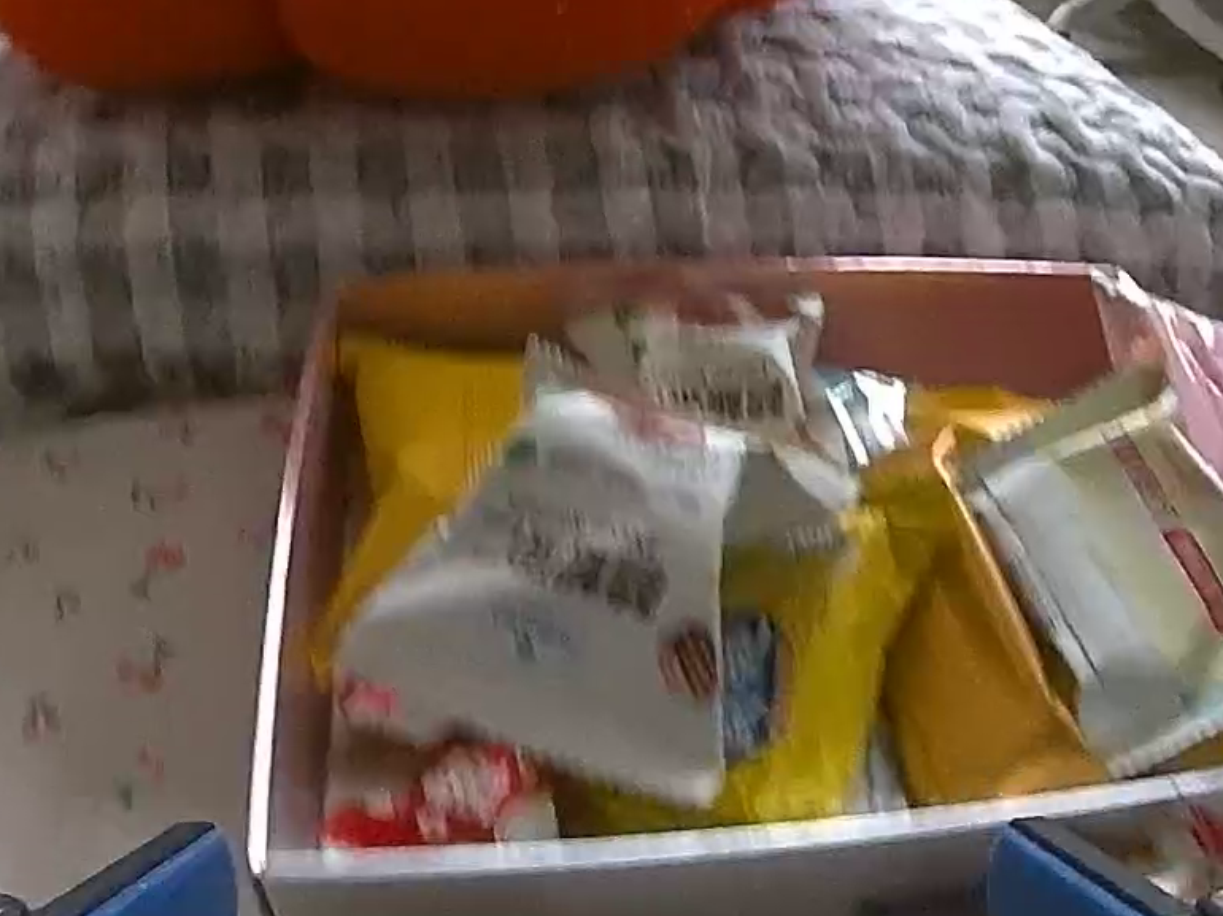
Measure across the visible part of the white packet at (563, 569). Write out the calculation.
True size ≈ 7.0 cm
Endpoints: (520, 748), (606, 397)
Apparent size = √((606 − 520)² + (748 − 397)²) = 361 px
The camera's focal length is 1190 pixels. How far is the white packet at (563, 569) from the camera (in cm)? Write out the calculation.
Depth = focal length × true size / apparent size = 1190 × 7.0 / 361 = 23.1 cm
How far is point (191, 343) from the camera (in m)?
0.350
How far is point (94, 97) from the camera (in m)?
0.362
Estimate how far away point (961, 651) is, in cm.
24.1
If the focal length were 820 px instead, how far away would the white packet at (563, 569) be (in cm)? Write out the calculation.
Depth = focal length × true size / apparent size = 820 × 7.0 / 361 = 15.9 cm
